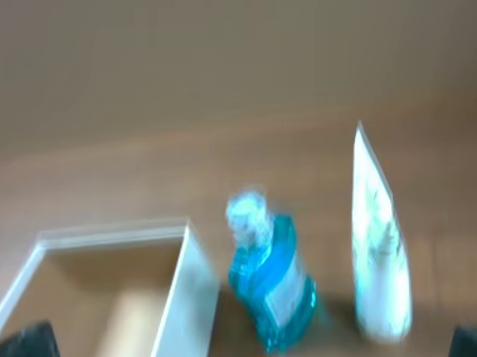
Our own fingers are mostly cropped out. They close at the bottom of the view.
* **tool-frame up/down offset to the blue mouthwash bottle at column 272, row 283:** Down by 14 cm.
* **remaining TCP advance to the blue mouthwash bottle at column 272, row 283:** 20 cm.
